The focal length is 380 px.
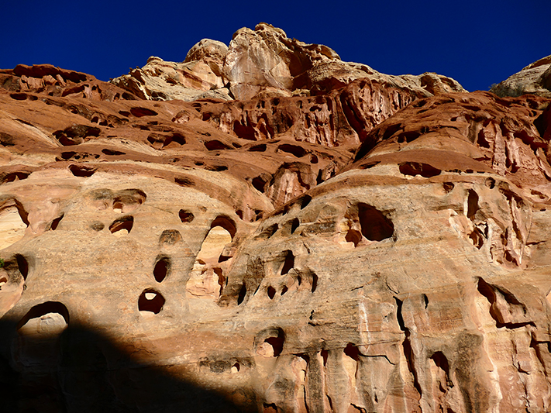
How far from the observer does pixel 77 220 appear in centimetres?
1220

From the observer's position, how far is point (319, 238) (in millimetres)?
12008

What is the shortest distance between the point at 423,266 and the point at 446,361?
7.93 ft

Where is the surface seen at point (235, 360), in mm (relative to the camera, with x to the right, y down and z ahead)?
(-1018, 3907, 9575)

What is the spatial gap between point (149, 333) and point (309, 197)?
6.98 meters

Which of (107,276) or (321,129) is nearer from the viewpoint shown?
(107,276)

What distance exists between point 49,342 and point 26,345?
534 millimetres

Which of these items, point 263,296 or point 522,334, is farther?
point 263,296

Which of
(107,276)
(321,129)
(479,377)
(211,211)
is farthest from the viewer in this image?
(321,129)

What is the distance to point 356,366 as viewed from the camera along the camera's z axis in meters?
9.05

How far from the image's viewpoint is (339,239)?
12.2m

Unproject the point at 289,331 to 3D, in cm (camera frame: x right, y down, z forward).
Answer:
(36, 322, 975)

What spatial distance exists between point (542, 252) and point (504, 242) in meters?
1.20

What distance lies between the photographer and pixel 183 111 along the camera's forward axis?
32.8 metres

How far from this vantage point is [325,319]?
31.4 ft

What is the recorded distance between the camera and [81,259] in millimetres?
11074

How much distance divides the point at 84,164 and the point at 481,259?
47.4 feet

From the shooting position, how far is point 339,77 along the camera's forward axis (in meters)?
45.8

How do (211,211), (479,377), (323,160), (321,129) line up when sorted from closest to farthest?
(479,377) < (211,211) < (323,160) < (321,129)

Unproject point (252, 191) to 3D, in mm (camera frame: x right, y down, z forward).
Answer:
(-1146, -768, 18702)

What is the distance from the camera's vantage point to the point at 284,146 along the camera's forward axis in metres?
26.9

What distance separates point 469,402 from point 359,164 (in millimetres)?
9823

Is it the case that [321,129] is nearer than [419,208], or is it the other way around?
[419,208]
